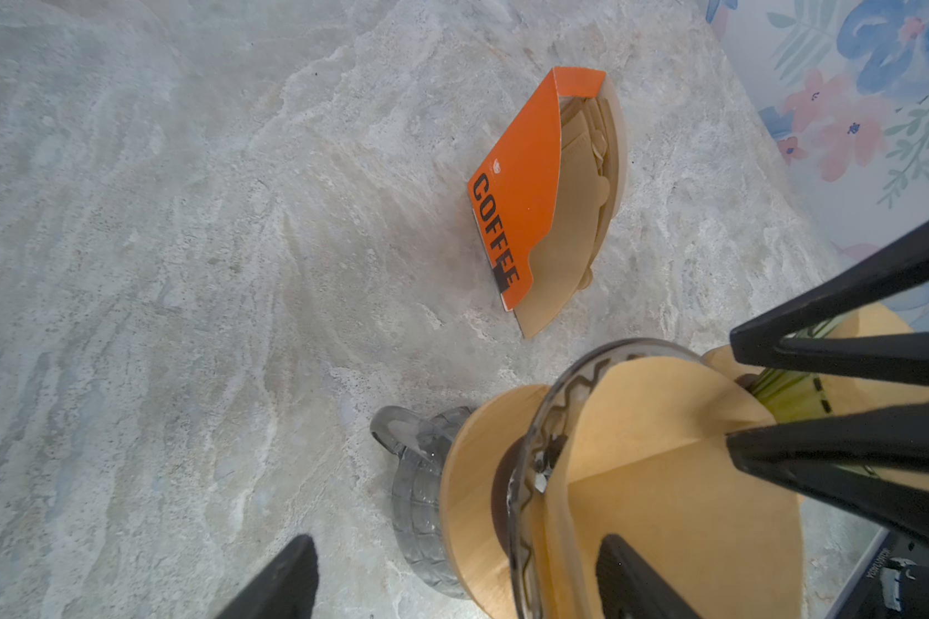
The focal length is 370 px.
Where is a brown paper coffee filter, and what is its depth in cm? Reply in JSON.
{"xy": [733, 524], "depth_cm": 12.7}
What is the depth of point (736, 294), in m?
0.426
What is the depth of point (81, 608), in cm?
18.7
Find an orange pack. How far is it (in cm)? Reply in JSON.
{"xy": [545, 187], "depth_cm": 24.4}
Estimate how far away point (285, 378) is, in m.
0.245
